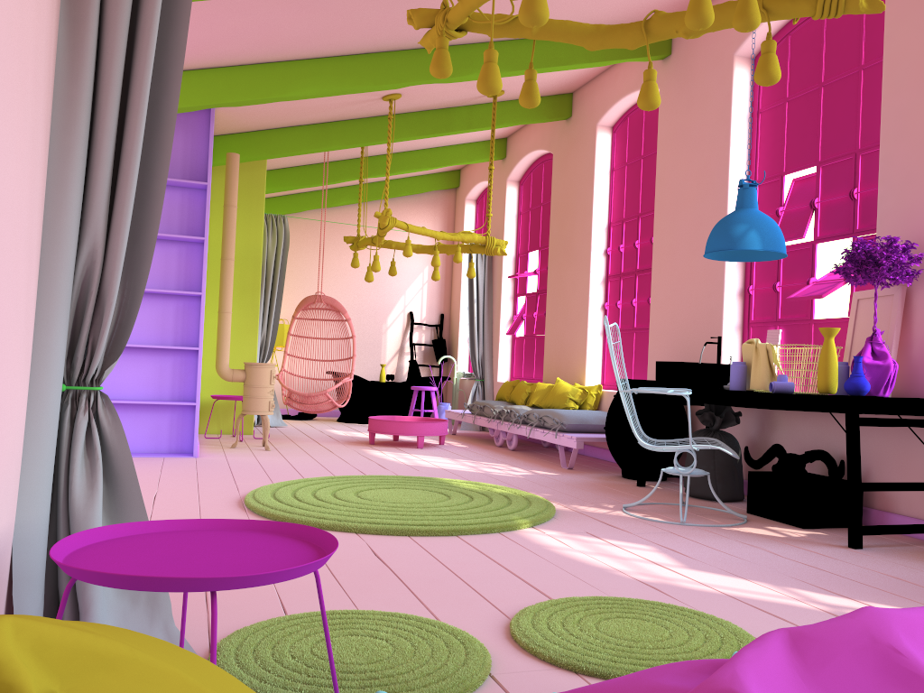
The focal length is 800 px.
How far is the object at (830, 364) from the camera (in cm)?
464.2
